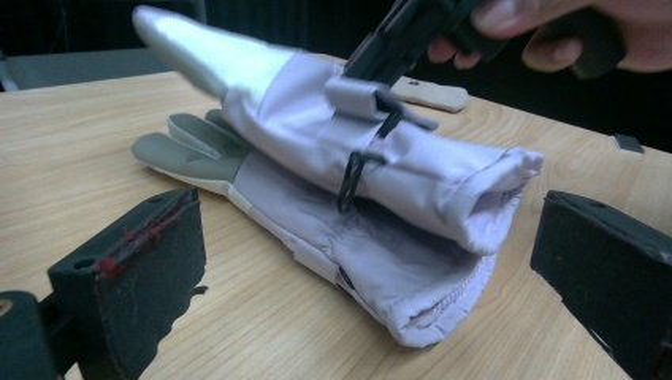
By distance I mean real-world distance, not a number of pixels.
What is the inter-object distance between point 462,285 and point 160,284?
130 millimetres

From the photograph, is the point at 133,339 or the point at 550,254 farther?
the point at 550,254

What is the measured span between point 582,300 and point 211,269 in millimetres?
158

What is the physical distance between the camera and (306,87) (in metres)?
0.18

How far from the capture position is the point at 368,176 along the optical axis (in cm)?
15.0

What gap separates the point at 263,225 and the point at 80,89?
346 mm

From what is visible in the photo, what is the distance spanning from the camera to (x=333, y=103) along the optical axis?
0.547ft

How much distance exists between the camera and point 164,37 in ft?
0.63

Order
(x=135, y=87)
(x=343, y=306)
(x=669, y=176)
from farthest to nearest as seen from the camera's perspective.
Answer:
1. (x=135, y=87)
2. (x=669, y=176)
3. (x=343, y=306)

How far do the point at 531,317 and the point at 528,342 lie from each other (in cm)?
1.6

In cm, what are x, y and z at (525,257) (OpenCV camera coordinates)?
(11.3, 4.0, 20.5)

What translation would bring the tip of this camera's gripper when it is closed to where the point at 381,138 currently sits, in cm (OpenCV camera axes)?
(1.0, -3.0, 3.7)

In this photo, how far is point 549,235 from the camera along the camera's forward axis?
83 mm

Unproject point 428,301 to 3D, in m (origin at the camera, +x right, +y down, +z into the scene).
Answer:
(0.038, 0.046, 0.141)

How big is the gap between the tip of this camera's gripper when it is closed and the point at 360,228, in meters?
0.06

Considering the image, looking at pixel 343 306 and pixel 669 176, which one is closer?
pixel 343 306

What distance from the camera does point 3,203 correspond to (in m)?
0.21

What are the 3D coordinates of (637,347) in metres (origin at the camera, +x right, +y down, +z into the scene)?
(0.055, 0.029, 0.063)

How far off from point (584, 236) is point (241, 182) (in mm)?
176

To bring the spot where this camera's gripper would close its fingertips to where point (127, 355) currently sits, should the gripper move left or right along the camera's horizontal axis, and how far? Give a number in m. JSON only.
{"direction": "left", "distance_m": 0.046}

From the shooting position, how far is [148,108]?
35.9cm

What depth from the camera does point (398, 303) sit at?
139mm

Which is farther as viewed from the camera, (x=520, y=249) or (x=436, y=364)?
(x=520, y=249)

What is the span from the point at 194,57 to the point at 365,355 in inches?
6.77

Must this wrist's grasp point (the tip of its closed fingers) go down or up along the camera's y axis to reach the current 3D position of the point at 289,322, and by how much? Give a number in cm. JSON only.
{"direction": "down", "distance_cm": 5.2}

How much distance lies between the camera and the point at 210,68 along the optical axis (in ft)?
0.59

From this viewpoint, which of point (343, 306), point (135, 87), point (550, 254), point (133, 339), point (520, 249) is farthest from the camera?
point (135, 87)
